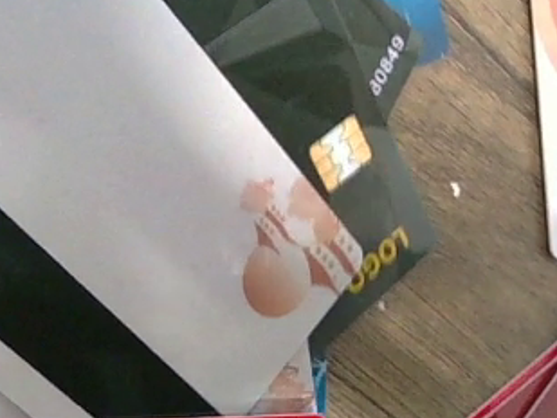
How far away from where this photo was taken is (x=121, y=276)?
98mm

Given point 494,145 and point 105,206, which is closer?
point 105,206

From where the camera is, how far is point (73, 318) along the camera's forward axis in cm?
9.4

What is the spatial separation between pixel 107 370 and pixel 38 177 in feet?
0.094

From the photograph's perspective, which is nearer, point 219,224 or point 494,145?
point 219,224

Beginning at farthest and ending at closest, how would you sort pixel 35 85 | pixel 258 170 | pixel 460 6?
pixel 460 6
pixel 258 170
pixel 35 85

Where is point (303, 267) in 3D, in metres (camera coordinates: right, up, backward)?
(0.004, -0.010, -0.117)

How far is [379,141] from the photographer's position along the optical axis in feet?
0.414

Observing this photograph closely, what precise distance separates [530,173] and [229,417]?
0.089 meters

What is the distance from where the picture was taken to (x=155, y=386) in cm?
10.2

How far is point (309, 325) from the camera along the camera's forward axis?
0.388 ft

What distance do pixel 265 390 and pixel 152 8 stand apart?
0.062 meters

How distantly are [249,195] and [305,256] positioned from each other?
1.5cm

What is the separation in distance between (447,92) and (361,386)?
0.200ft

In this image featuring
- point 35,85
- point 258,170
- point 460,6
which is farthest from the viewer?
point 460,6

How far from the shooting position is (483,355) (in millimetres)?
150

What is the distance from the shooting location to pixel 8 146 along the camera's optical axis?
0.089 metres

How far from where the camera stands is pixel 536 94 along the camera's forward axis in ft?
0.528

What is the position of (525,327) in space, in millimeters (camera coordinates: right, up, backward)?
(52, -25, -157)

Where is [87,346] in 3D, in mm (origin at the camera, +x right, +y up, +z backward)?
(-27, -19, -95)

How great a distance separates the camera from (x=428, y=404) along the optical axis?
0.142 metres

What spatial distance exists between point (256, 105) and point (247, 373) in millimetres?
42

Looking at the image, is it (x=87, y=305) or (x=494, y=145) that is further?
(x=494, y=145)
